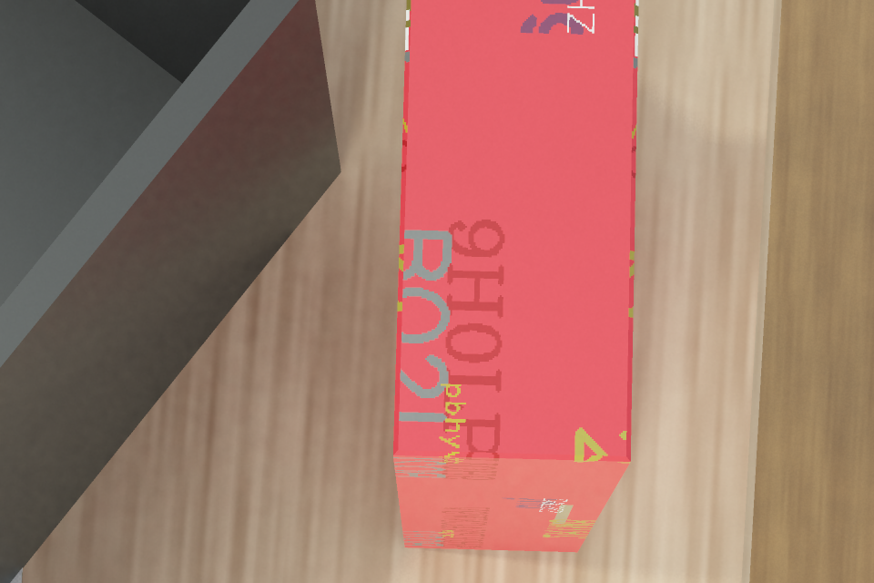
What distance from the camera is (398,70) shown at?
0.725 m

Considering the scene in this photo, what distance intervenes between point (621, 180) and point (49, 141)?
0.232 meters

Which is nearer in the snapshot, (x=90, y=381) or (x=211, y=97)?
(x=211, y=97)

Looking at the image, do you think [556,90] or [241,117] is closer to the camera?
[556,90]

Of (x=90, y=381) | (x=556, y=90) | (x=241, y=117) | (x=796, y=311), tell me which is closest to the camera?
(x=556, y=90)

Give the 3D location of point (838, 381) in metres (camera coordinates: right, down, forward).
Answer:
(0.177, 0.040, 1.386)

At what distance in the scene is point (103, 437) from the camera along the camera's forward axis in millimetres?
683

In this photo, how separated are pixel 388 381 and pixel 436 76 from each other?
7.83 inches

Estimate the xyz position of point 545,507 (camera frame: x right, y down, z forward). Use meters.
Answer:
(0.021, 0.041, 0.600)

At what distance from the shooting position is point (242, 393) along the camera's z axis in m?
0.713

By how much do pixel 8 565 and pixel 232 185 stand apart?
12.0 centimetres

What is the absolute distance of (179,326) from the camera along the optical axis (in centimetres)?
67.3

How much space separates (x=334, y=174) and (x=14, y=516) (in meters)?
0.116

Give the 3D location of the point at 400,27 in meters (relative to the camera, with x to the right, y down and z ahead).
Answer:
(-0.009, -0.061, 0.727)

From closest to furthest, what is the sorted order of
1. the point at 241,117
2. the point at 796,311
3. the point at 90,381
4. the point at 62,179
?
the point at 241,117 → the point at 90,381 → the point at 62,179 → the point at 796,311

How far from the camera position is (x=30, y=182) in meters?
0.718

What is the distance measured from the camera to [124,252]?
56.9 centimetres

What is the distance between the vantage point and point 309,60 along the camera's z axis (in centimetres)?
59.9

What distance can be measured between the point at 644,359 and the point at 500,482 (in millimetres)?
166

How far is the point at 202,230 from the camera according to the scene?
2.037 feet

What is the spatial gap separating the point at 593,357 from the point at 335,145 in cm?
18.5

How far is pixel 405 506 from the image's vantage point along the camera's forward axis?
60.6 centimetres

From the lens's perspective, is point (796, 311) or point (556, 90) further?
point (796, 311)
